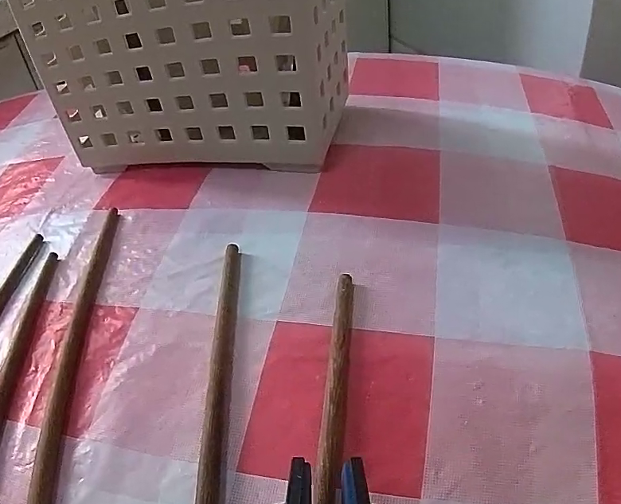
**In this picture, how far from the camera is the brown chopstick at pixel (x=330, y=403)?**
That's 14.7 centimeters.

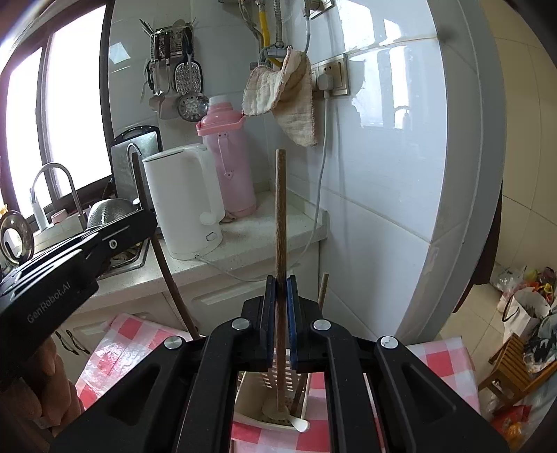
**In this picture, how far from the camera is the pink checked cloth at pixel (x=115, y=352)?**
That's 32.2 centimeters.

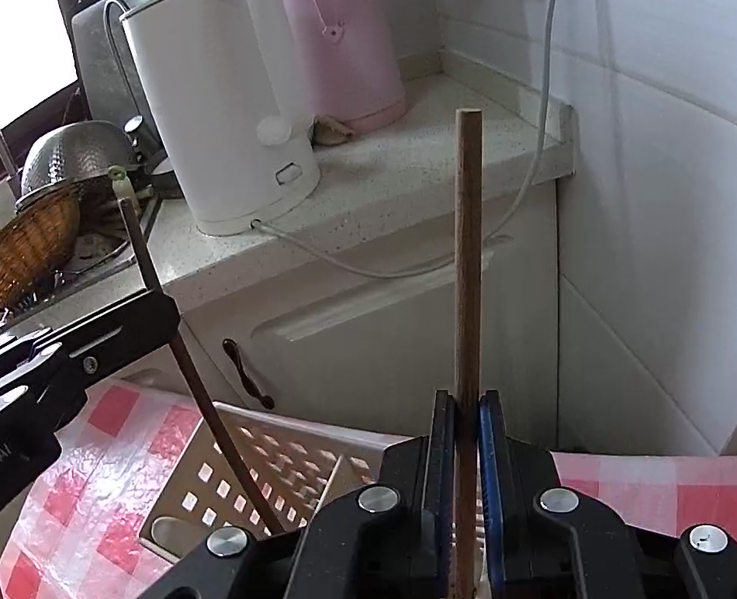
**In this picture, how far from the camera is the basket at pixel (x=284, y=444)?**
That's 22.3 centimeters.

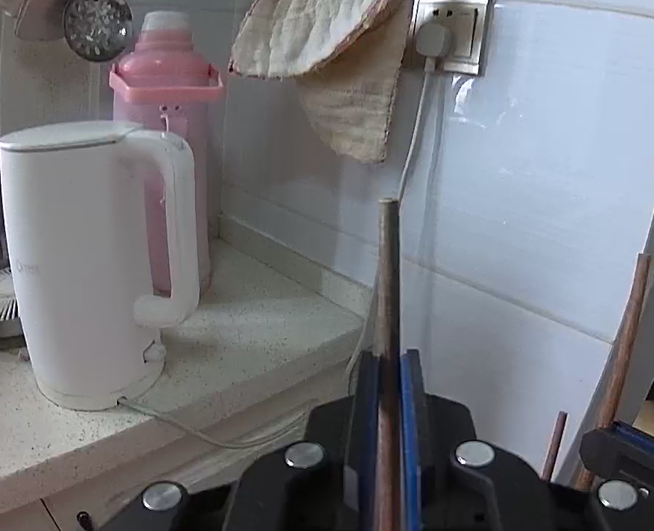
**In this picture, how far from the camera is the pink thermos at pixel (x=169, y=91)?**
That's 43.8 centimeters.

